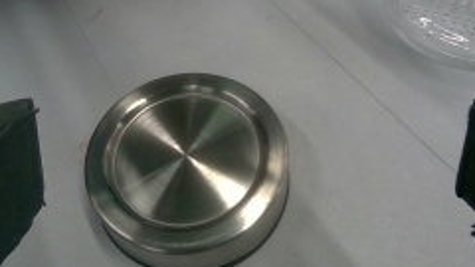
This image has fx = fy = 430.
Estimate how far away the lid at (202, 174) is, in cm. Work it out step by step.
True size ≈ 6.9 cm
Edges: (86, 174), (287, 174)
Size in pixels = 287 - 86 = 201 px
Distance = focal length × true size / size in pixels = 430 × 6.9 / 201 = 14.8 cm
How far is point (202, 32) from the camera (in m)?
0.213
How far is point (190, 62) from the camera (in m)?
0.202
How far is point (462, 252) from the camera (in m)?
0.137
